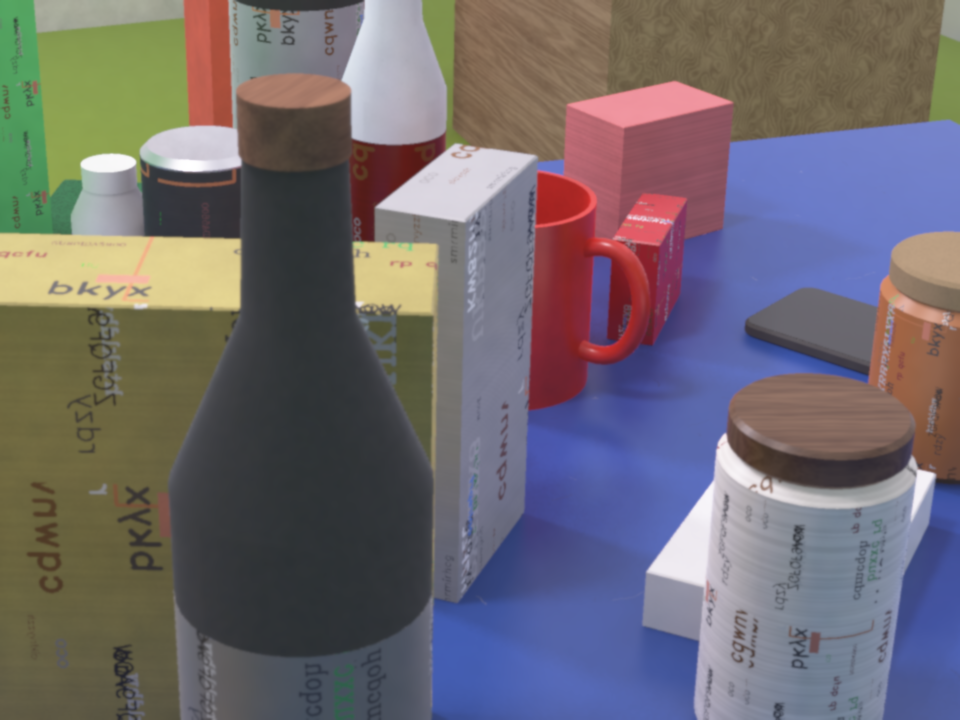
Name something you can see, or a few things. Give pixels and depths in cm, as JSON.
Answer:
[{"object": "jar", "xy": [805, 551], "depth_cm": 66.1}, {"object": "bottle", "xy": [301, 458], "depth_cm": 49.5}]

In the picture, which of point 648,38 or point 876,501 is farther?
point 648,38

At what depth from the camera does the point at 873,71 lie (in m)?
2.909

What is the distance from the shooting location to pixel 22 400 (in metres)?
0.612

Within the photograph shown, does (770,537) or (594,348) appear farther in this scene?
(594,348)

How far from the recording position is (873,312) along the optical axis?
1.089 meters

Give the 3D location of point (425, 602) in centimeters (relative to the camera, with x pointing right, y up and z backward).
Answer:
(-1.6, -7.0, -53.5)

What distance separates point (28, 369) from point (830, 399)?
0.290 metres

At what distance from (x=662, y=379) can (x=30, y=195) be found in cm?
36.1

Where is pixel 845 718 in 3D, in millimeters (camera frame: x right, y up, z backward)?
(138, -135, -695)

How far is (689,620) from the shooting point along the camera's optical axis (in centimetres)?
78.6

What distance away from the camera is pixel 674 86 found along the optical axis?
1218 mm

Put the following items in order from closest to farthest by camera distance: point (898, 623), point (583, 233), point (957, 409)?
point (898, 623), point (957, 409), point (583, 233)

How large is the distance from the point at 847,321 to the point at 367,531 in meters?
0.629

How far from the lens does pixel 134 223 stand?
1025mm

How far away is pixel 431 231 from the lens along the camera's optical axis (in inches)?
29.14

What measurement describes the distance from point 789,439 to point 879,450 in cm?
3.2

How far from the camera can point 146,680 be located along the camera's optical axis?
66.0cm
